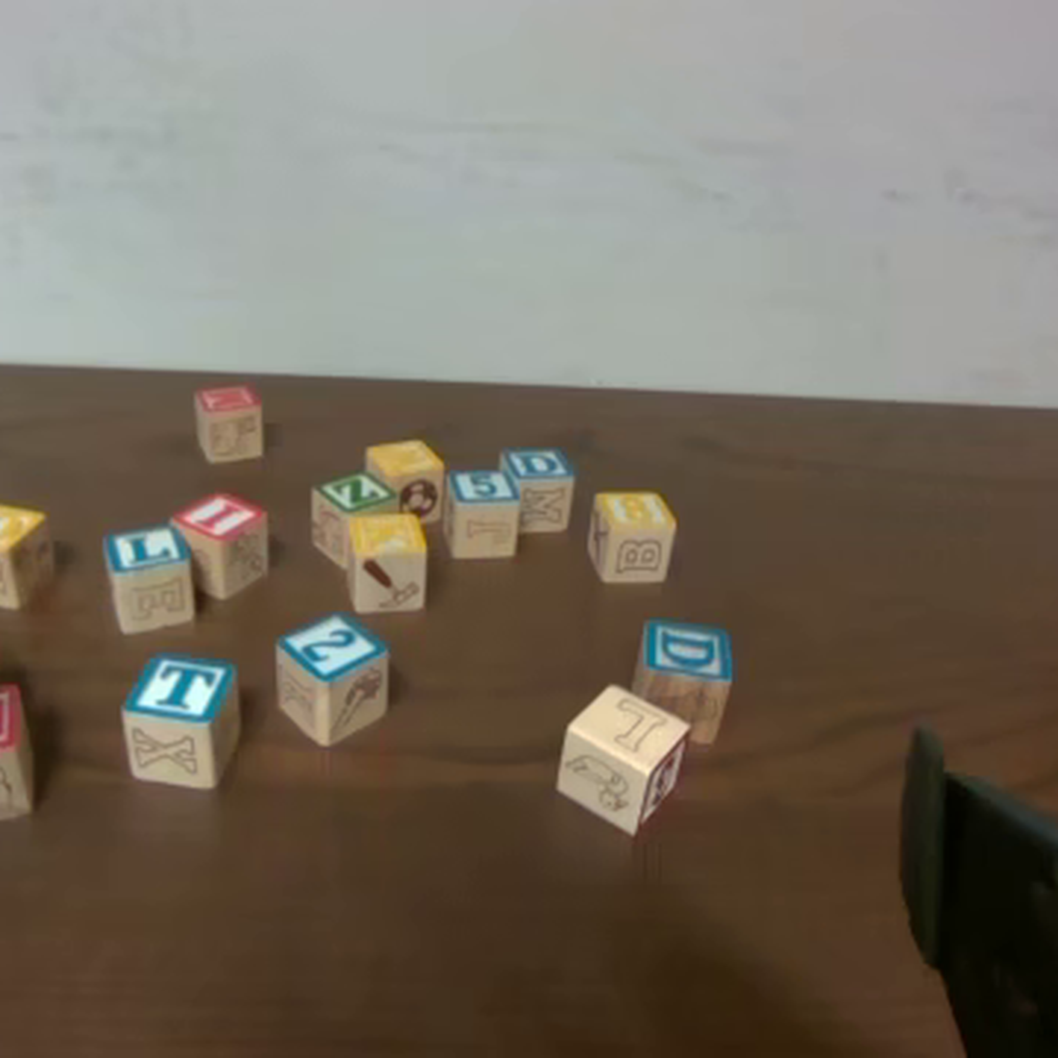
need distance the ball block @ column 180, row 703 to the yellow-faced cube @ column 633, row 518
Answer in m. Just the number. Answer: 0.217
Width across the yellow-faced cube @ column 633, row 518, please. Answer in m. Just the number. Answer: 0.036
Which is nearer in depth, the ball block @ column 180, row 703 or the yellow-faced cube @ column 633, row 518? Answer: ball block
